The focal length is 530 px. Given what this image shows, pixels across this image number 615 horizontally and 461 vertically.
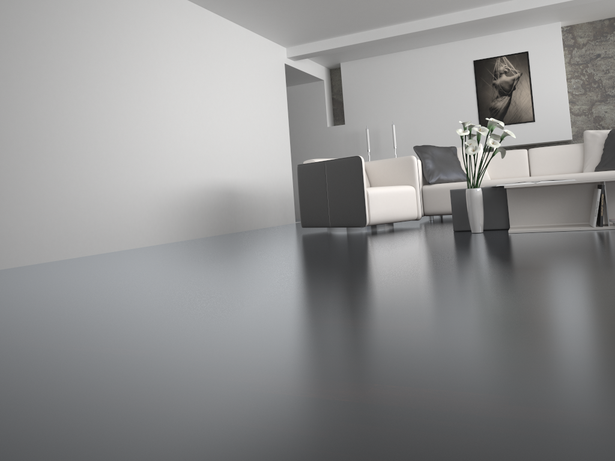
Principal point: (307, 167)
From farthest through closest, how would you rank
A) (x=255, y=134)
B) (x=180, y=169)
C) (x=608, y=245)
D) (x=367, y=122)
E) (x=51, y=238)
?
1. (x=367, y=122)
2. (x=255, y=134)
3. (x=180, y=169)
4. (x=51, y=238)
5. (x=608, y=245)

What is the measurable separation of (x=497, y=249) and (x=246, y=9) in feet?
14.1

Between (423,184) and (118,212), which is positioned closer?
(118,212)

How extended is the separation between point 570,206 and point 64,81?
3805mm

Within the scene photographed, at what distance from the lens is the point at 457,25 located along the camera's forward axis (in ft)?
21.8

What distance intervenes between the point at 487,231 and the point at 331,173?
4.98 feet

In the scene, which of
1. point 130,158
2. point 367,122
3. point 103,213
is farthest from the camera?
point 367,122

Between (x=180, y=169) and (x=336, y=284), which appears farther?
(x=180, y=169)

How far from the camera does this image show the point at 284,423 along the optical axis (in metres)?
0.76

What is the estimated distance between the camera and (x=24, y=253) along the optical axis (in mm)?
3642

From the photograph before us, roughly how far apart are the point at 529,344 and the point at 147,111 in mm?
4361

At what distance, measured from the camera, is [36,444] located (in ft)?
2.46

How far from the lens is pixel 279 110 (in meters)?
7.23

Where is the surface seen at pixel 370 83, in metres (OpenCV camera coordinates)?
(1.00, -1.34, 8.42)

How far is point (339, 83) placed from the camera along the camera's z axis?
8952mm

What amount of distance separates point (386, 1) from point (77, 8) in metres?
3.33

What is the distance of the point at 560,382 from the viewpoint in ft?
2.76

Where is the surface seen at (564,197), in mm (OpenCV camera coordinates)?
(1758, 206, 3621)

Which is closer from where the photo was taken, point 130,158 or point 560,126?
point 130,158

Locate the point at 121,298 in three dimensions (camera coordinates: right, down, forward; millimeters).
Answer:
(-696, 490, 1979)

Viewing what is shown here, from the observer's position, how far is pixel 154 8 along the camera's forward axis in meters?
5.09

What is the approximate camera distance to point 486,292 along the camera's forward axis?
1604 mm

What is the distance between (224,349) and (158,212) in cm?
390
